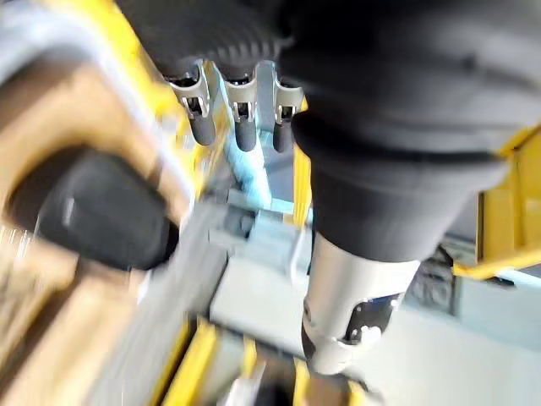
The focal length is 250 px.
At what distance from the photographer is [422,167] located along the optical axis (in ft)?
0.21

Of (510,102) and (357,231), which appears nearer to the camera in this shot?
(510,102)

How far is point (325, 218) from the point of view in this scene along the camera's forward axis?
90mm

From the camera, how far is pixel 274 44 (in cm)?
7.2

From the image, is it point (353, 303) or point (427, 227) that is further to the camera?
point (353, 303)

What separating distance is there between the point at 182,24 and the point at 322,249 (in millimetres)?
98

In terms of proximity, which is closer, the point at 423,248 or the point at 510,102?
the point at 510,102

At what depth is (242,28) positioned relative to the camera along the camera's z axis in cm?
7.3

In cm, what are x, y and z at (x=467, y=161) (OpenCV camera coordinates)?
(4.7, -1.2, 6.3)

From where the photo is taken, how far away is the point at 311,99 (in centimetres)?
7.1

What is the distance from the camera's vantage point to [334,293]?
126mm

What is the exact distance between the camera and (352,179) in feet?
0.23

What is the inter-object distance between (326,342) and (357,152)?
12.7 cm

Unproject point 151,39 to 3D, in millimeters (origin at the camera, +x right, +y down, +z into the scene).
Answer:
(-41, -56, 84)

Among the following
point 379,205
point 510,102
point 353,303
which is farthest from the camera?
point 353,303

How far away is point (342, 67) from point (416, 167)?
3.0 cm

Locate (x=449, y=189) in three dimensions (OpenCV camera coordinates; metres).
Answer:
(0.045, -0.006, 0.067)

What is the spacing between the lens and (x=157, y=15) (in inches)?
3.00

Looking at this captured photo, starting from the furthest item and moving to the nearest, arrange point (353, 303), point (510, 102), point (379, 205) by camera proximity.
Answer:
1. point (353, 303)
2. point (379, 205)
3. point (510, 102)

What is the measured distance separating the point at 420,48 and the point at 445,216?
0.05 meters

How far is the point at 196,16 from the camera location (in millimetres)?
74

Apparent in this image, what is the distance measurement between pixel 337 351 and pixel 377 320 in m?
0.04

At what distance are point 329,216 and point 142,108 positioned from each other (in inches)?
12.08
